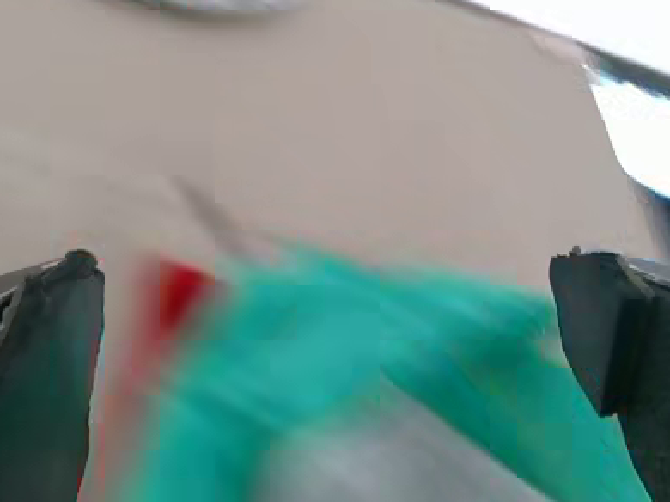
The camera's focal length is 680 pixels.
Q: Depth of the spot at column 86, row 349 from the viewer in centimeters?
A: 9
Q: The spot at column 174, row 18 further away than the spot at column 562, row 305? Answer yes or no.
A: yes
Q: How far is the spot at column 292, row 2 from where the picture was taken in centimeters?
A: 48
Q: Please report the distance between the lens and the spot at column 631, row 244. Give it in centimeters.
A: 40
Q: How far does the spot at column 655, row 222 lie from the point of view of this shot in centimeters?
A: 43
